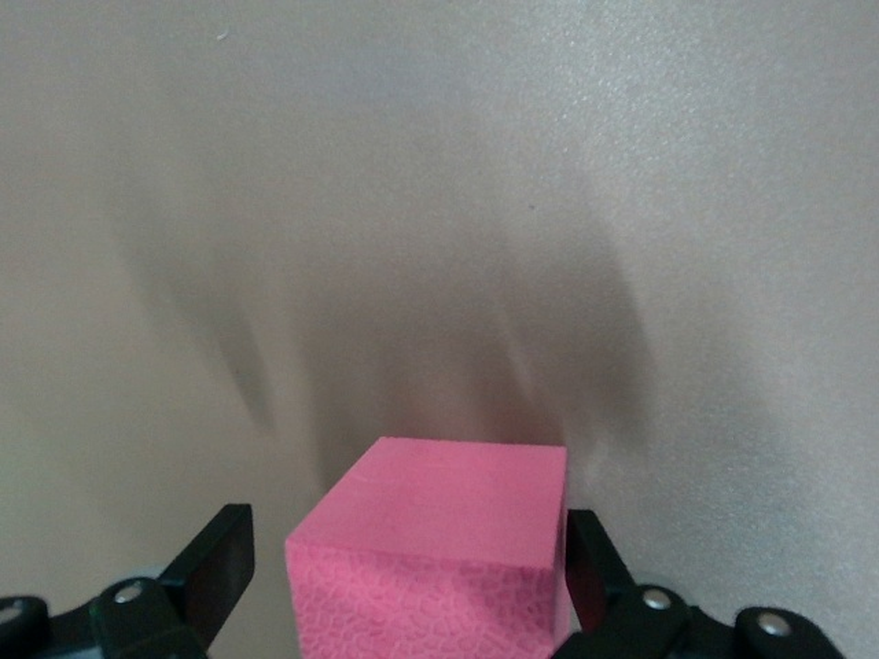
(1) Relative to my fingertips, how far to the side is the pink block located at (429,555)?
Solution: 0.7 cm to the right
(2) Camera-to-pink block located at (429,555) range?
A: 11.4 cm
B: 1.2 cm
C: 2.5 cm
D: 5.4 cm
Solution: A: 11.4 cm
